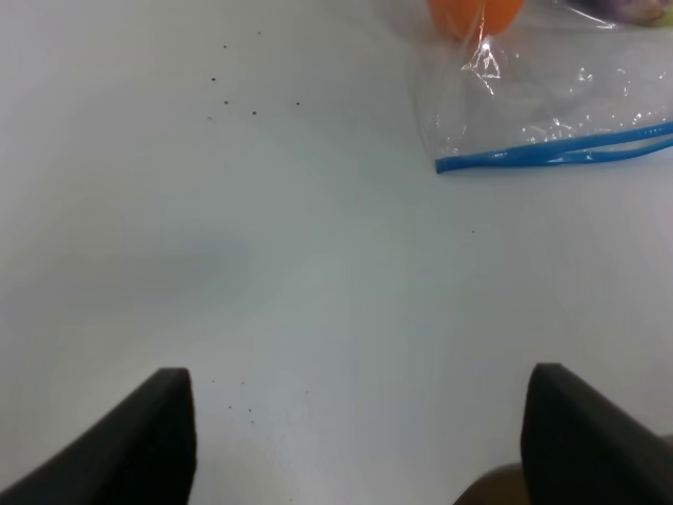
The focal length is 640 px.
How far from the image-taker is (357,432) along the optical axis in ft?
1.150

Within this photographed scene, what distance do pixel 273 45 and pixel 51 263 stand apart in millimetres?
240

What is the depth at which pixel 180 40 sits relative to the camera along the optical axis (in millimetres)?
512

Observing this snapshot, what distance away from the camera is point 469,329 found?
1.263 feet

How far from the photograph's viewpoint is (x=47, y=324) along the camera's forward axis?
0.380m

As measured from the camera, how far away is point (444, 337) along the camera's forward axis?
38.2 cm

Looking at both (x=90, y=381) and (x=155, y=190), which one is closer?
(x=90, y=381)

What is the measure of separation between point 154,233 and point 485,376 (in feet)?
0.742

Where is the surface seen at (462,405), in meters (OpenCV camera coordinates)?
(0.068, 0.084, 0.360)

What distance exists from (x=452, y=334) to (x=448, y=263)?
50mm

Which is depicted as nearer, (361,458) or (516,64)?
(361,458)

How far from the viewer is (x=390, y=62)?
1.651ft

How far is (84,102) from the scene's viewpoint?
474mm

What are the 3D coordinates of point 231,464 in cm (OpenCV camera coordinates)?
(-5.8, 11.0, 34.1)

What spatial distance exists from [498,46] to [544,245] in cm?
18.8

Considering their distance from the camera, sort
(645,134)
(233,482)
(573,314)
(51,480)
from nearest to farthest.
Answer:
(51,480), (233,482), (573,314), (645,134)

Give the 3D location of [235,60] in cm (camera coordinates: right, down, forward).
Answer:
(-8.4, -15.3, 50.1)

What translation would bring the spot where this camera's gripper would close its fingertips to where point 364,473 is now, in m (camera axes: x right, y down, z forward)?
(0.008, 0.085, 0.216)

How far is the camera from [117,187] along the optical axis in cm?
43.4

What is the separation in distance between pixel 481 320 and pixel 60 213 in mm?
280

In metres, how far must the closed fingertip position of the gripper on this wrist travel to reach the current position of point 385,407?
0.242

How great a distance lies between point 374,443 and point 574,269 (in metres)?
0.172

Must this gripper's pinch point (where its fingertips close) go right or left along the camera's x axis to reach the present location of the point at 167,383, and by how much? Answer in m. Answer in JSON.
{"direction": "left", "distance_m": 0.034}

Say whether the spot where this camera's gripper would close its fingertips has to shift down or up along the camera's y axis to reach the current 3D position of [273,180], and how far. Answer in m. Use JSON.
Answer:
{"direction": "up", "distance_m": 0.083}

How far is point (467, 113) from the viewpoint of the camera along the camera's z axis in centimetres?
47.8

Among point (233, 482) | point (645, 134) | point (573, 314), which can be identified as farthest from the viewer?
point (645, 134)

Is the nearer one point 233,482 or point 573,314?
point 233,482
